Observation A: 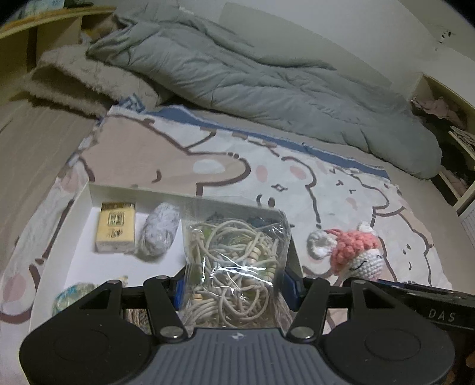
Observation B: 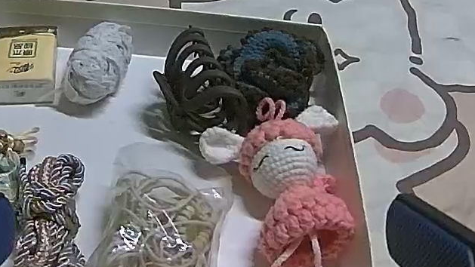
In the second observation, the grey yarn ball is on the left.
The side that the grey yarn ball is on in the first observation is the left.
